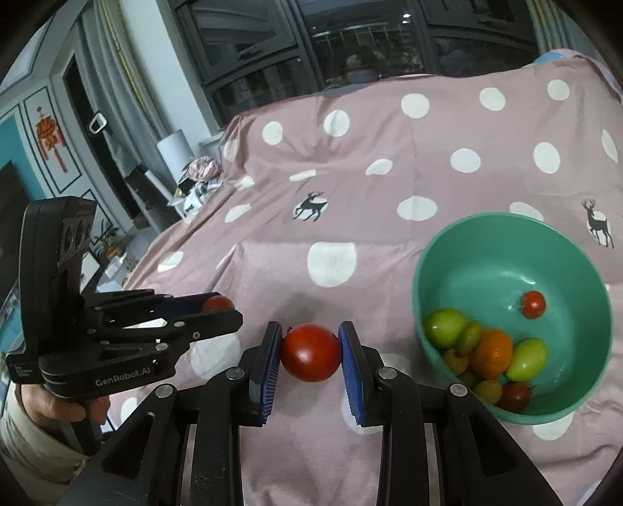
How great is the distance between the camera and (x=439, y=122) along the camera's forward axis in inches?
16.27

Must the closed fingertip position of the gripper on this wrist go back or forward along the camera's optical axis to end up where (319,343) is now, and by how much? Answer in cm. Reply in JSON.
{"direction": "back", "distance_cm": 2.7}

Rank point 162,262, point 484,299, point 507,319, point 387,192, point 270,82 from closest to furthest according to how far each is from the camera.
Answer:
1. point 507,319
2. point 484,299
3. point 387,192
4. point 162,262
5. point 270,82

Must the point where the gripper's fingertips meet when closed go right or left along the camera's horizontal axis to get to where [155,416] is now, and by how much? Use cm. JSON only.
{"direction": "left", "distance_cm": 4.7}

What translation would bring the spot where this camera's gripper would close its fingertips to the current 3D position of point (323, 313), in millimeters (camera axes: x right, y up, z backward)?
(15, -18, -146)

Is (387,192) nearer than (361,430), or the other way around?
(361,430)

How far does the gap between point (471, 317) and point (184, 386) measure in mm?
333

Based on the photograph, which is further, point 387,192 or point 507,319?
point 387,192

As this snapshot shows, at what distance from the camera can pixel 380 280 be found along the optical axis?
0.268 meters

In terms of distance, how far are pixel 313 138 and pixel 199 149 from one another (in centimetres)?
103.9

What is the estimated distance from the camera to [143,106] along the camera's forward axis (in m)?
0.950

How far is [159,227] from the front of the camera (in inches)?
56.30

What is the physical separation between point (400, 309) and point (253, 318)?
0.597 feet

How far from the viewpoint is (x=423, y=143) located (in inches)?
17.46

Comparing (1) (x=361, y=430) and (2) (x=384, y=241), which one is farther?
(2) (x=384, y=241)

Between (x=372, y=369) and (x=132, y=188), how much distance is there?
1.581 meters

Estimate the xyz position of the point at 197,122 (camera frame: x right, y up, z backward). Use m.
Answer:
(-0.667, 0.854, -1.134)

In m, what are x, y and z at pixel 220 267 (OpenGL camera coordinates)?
(-0.137, -0.002, -0.353)

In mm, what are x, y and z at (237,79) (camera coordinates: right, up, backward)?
(-406, 1054, -1012)

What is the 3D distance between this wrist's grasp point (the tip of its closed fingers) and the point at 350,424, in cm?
10.0

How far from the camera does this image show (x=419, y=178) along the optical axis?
41.3 cm

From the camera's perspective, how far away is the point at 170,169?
1.052m

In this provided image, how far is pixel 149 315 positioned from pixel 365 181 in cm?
44.9

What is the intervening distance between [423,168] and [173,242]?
0.592 metres

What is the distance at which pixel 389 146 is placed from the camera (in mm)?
489

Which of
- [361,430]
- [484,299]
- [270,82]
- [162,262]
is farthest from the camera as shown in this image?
[270,82]

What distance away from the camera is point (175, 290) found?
395mm
